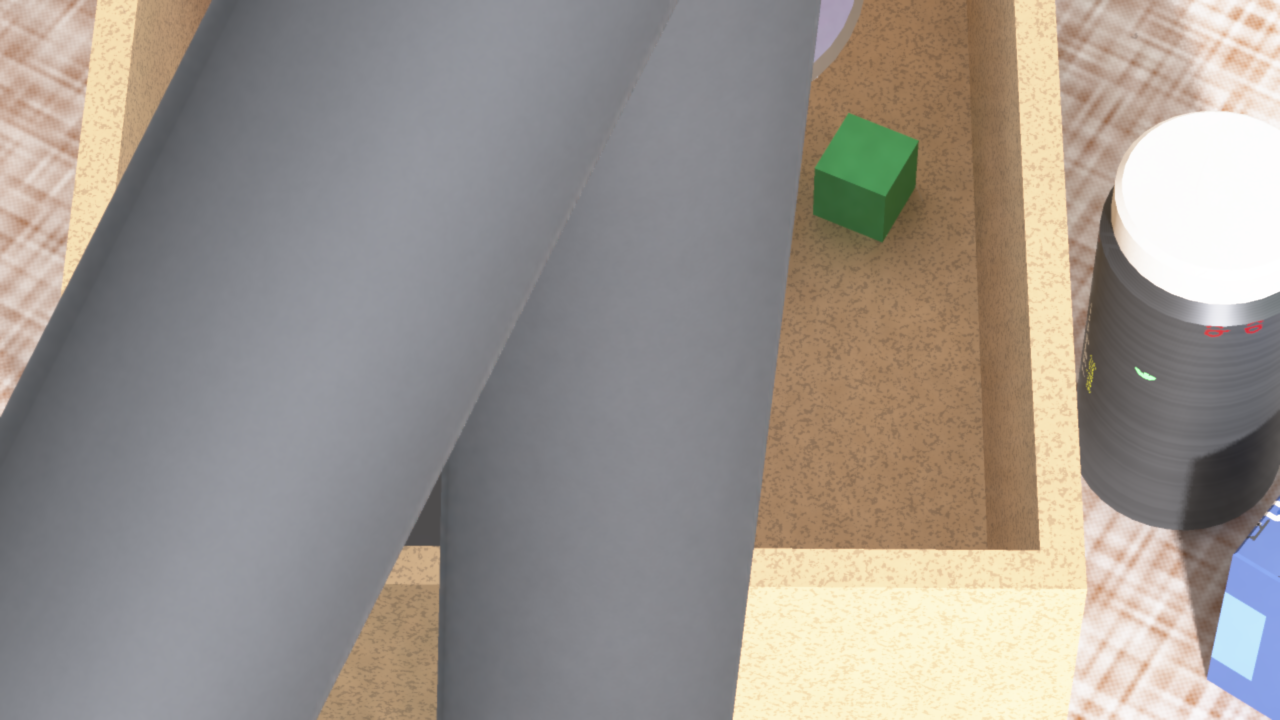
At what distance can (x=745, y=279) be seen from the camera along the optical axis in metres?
0.62

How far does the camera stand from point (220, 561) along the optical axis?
1.656 feet

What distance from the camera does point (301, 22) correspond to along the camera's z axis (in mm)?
509

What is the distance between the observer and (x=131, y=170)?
52.6 cm

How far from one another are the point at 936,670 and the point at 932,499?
18.2cm

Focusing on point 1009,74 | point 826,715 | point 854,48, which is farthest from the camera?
point 854,48

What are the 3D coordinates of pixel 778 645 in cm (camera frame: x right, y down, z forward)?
(3.5, 7.1, 97.2)

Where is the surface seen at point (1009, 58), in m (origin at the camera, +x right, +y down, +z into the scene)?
(0.102, -0.083, 1.069)

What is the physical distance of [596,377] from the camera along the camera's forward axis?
2.057 feet

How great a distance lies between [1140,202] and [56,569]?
0.60 meters

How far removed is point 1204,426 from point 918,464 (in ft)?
0.33

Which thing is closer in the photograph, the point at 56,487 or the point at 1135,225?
the point at 56,487

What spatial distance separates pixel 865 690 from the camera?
38.99 inches

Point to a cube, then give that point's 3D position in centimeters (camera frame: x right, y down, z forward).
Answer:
[865,177], at (7.0, -5.6, 119.7)

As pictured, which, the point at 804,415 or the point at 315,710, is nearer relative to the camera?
the point at 315,710

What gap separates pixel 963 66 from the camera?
1.25 metres

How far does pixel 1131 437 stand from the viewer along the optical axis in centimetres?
111.8

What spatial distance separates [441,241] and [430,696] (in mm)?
498
